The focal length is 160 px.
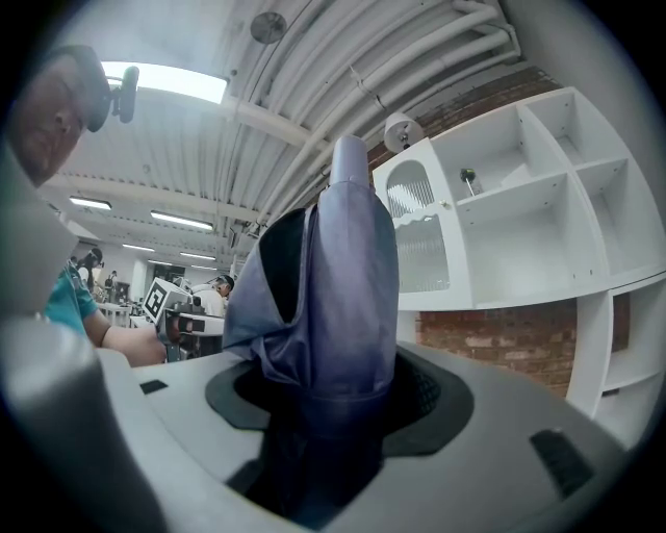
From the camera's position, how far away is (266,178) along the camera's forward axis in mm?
1928

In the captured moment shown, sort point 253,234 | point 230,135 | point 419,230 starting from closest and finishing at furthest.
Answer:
point 419,230 < point 230,135 < point 253,234

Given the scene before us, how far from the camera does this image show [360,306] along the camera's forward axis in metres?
0.074

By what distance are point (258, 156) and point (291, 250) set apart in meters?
2.155

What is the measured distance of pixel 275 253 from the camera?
79mm

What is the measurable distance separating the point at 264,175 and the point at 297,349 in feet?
7.883

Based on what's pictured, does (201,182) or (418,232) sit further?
(201,182)

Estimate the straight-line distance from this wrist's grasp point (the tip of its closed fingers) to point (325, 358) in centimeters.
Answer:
3.5

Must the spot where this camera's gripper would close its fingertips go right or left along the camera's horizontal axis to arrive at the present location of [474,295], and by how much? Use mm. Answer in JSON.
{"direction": "right", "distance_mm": 381}

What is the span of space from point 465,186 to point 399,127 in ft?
1.502

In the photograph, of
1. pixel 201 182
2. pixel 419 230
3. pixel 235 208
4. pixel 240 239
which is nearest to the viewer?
pixel 419 230

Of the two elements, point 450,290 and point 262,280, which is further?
point 450,290

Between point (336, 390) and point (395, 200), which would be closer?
point (336, 390)

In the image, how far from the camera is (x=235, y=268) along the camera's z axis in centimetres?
255.3

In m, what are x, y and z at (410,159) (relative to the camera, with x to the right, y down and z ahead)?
(0.299, -0.431, 0.536)

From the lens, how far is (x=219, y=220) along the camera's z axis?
2847 mm

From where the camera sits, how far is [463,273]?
0.367 meters

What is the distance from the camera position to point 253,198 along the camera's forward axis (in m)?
2.344

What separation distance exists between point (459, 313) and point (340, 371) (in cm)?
78.0

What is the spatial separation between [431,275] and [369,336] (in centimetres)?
47.0

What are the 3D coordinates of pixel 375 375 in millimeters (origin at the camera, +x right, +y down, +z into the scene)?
(20, 58, 71)

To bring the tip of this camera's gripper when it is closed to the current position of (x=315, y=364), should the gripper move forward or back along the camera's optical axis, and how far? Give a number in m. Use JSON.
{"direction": "back", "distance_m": 0.034}

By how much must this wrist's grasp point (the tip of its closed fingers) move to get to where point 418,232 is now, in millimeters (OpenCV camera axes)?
(287, -165, 392)

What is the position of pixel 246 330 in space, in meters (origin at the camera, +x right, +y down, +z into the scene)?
(-0.046, 0.033, 0.069)

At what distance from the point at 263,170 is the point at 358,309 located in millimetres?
2334

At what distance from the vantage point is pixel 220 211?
229.2cm

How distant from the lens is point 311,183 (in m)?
1.575
